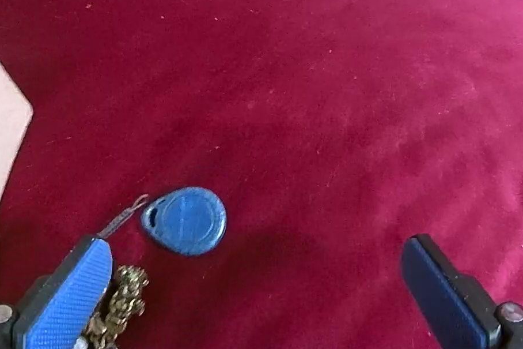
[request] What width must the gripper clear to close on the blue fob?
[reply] about 3.1 cm
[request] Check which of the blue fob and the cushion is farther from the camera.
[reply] the cushion
